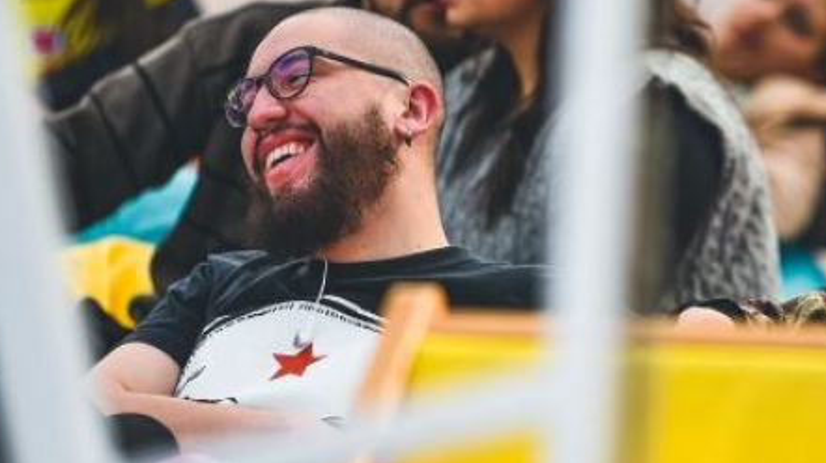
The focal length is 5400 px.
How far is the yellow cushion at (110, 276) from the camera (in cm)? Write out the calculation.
Edge pixels: (122, 236), (122, 327)
Physical size: about 13.7 cm
Size in the image = 327 - 236 = 91 px
Depth = focal length * physical size / size in the image = 5400 * 13.7 / 91 = 813.0 cm
